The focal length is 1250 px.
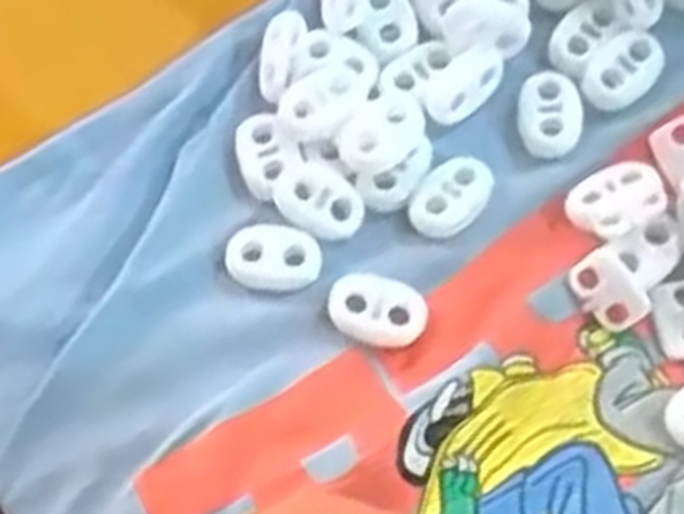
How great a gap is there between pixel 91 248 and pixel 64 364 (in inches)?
1.19

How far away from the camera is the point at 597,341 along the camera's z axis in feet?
0.96

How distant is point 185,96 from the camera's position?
31.9cm

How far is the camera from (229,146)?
31.1 centimetres

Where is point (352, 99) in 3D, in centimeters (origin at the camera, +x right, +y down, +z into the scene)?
(0.2, -3.8, 30.8)

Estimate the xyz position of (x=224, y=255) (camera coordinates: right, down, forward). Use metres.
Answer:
(-0.028, 0.000, 0.300)

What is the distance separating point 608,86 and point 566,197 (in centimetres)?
3.1

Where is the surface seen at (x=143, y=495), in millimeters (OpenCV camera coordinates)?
(-45, 54, 279)

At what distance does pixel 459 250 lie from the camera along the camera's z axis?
301 millimetres

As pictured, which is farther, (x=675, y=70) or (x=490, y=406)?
(x=675, y=70)

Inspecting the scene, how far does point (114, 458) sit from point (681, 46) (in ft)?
0.56

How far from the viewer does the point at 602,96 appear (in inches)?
12.38

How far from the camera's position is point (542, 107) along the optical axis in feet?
1.02

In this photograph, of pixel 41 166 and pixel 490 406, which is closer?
pixel 490 406

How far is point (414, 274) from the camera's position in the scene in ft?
0.98

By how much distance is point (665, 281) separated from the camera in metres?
0.30

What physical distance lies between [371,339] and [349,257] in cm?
2.4

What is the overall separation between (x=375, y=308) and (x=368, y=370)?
0.047ft

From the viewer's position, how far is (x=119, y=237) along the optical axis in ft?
0.99

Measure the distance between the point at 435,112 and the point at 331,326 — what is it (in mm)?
60
